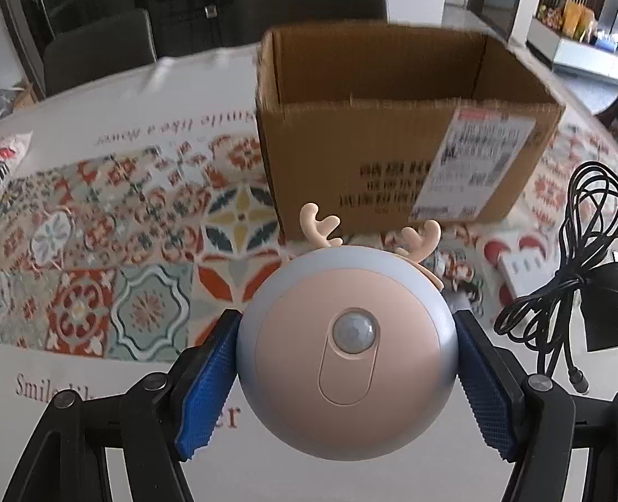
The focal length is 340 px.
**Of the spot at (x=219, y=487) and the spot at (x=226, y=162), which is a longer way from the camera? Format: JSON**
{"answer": "spot at (x=226, y=162)"}

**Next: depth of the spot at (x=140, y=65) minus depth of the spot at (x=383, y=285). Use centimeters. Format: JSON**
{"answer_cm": 52.9}

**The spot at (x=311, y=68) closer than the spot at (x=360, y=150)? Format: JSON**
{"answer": false}

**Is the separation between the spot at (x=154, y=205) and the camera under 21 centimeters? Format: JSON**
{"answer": false}

